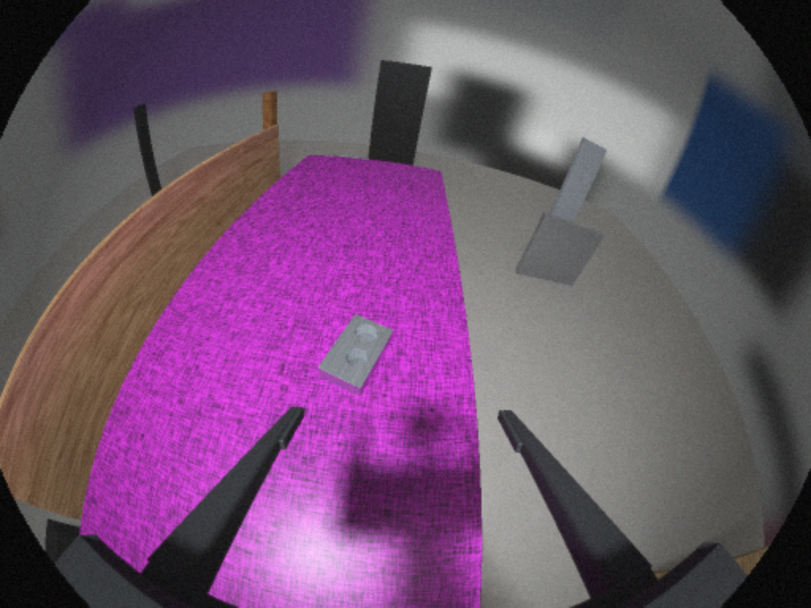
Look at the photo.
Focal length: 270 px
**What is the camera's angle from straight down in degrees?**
44 deg

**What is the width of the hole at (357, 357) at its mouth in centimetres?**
3 centimeters

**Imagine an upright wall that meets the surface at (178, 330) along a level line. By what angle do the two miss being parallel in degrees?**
90 deg

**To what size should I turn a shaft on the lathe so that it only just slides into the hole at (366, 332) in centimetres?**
3 centimeters

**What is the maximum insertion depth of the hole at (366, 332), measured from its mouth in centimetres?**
2 centimeters

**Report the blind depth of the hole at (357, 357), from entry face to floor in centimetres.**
2 centimeters

